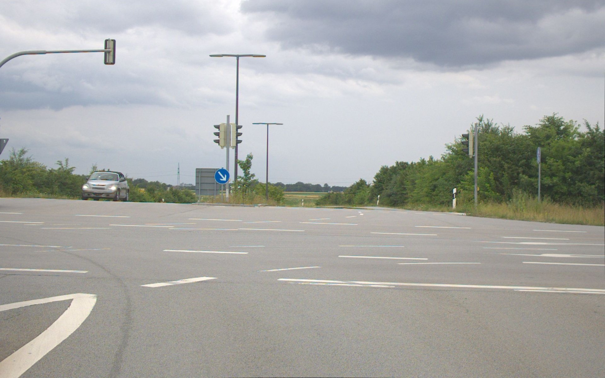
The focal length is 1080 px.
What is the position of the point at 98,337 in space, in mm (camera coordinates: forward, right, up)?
(9427, -1762, -1323)

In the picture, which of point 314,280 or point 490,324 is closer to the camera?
point 490,324

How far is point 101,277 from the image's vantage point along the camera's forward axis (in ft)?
45.4

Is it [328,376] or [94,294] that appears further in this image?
[94,294]

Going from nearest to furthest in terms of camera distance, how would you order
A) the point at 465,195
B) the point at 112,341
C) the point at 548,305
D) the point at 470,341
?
1. the point at 112,341
2. the point at 470,341
3. the point at 548,305
4. the point at 465,195

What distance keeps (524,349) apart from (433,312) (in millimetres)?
2361

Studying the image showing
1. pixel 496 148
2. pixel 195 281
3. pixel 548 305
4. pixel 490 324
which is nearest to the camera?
pixel 490 324

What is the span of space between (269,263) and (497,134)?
119 ft

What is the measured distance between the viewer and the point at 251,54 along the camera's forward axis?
4906 cm

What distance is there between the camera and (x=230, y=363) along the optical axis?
8.35 meters

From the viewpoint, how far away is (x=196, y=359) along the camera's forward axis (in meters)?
8.52

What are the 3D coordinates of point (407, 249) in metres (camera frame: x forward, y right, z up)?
(19.51, 1.94, -1.16)

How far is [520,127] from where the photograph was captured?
166ft

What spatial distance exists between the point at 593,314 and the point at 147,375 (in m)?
5.88

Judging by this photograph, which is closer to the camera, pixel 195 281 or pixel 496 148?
pixel 195 281

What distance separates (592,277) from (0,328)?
30.5ft

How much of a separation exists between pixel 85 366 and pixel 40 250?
973 centimetres

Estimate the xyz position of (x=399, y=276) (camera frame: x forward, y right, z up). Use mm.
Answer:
(15099, 1389, -1273)

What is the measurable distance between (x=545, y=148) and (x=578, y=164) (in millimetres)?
1805

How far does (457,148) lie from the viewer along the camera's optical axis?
2272 inches

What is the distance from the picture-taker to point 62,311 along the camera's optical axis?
10.7m

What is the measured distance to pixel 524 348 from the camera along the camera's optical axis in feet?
30.9

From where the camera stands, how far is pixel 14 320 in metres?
10.2
